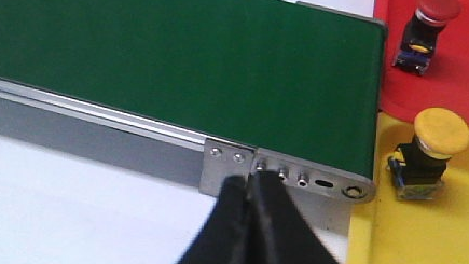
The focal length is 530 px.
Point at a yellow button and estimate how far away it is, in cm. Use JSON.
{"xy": [443, 134], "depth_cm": 35.9}
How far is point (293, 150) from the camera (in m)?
0.347
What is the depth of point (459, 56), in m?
0.522
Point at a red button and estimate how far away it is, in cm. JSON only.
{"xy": [437, 2], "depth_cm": 45.2}
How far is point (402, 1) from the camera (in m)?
0.568
